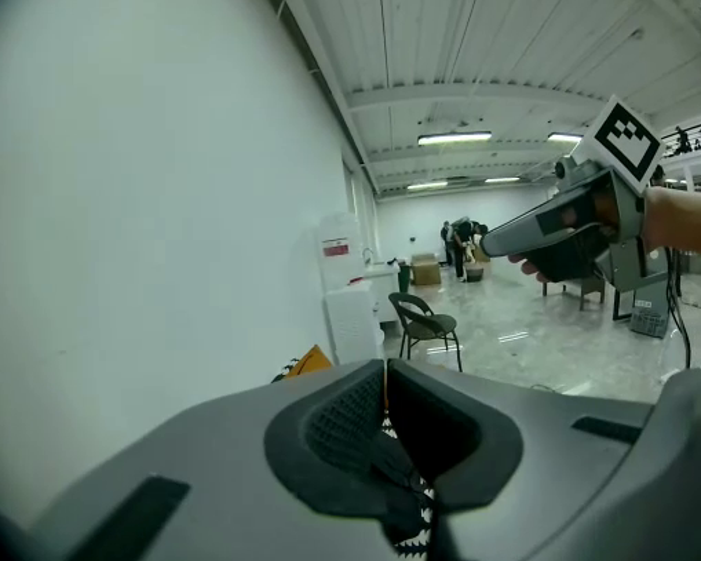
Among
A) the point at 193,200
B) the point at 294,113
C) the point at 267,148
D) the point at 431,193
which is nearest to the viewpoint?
the point at 193,200

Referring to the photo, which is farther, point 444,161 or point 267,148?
point 444,161

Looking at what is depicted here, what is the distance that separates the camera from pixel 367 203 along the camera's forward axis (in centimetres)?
445.1

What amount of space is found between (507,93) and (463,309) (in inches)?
125.59

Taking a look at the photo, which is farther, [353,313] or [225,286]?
[353,313]

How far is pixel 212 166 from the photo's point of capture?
24.33 inches

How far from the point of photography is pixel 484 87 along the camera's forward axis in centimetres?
164.7

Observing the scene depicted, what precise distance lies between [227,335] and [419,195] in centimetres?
512.0

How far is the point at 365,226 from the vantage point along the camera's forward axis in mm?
4258

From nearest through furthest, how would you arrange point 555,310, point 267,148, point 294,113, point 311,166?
point 267,148 < point 294,113 < point 311,166 < point 555,310

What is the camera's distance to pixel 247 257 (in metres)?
0.80

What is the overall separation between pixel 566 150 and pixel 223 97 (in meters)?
6.58

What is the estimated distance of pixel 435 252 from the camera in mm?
4977

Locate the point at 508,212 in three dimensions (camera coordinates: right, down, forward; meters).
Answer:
(4.113, -1.723, 4.326)

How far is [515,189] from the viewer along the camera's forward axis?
13.562ft

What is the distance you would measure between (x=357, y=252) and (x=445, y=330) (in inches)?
35.77

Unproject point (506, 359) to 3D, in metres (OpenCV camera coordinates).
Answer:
(1.395, 0.767, 1.563)

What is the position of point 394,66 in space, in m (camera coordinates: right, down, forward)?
(0.390, -2.305, 1.560)

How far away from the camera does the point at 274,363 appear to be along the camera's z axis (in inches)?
34.24

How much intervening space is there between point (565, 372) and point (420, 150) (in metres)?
4.38

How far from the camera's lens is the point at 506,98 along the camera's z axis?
5.371ft

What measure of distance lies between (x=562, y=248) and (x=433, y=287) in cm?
462.6

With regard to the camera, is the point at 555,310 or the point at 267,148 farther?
the point at 555,310
